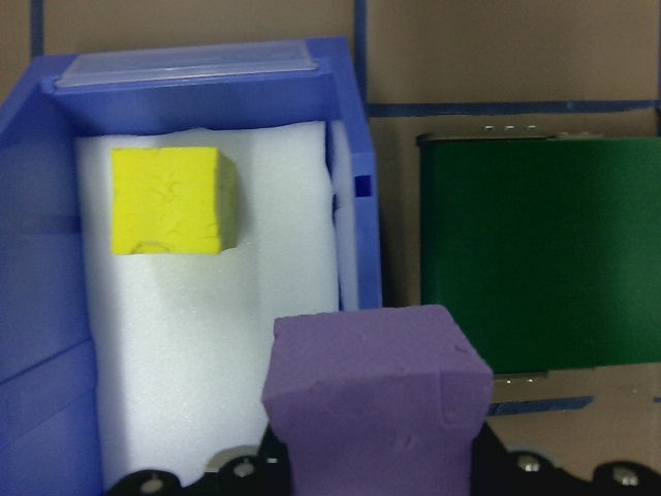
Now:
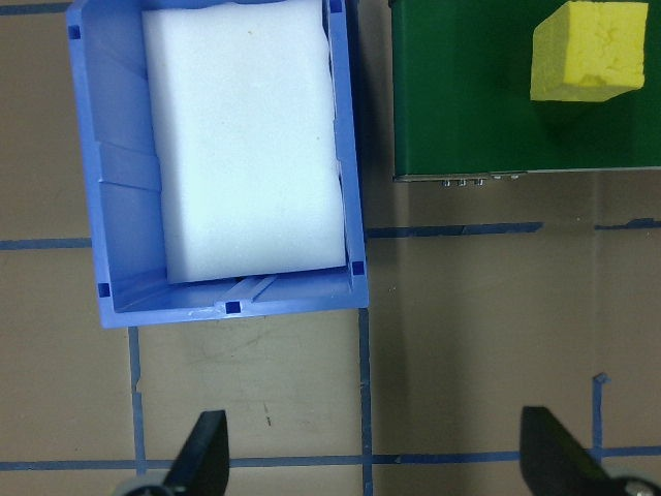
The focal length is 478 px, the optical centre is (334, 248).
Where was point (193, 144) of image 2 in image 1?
[143, 320]
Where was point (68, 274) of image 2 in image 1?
out of view
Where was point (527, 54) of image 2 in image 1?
[596, 218]
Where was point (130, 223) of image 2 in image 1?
[47, 471]
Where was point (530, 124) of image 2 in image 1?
[600, 308]
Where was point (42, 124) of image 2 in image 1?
out of view
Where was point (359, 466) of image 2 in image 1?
out of view
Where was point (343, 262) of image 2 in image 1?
hidden
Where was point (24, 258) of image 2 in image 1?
out of view
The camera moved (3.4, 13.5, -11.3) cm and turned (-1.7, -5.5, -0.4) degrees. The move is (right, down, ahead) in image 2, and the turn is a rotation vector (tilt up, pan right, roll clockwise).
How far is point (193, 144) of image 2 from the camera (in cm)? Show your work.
Same point in image 1: (143, 320)
Lens distortion: small
With the camera's turn undone = (143, 320) rotated by (1.7, 5.5, 0.4) degrees = (195, 302)
Parallax in y = 302 - 144 = 158 px
Pixels from centre = 302 - 248 = 54 px
Depth = (focal length · move down - pixels from centre · move ahead) / parallax = (478 · 13.5 - 54 · (-11.3)) / 158 = (6453 - (-610.2)) / 158 = 7063.2 / 158 = 44.7 cm
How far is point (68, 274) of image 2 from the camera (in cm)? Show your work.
Same point in image 1: out of view, so can't triangulate
Depth by eye ≈ 49.7 cm
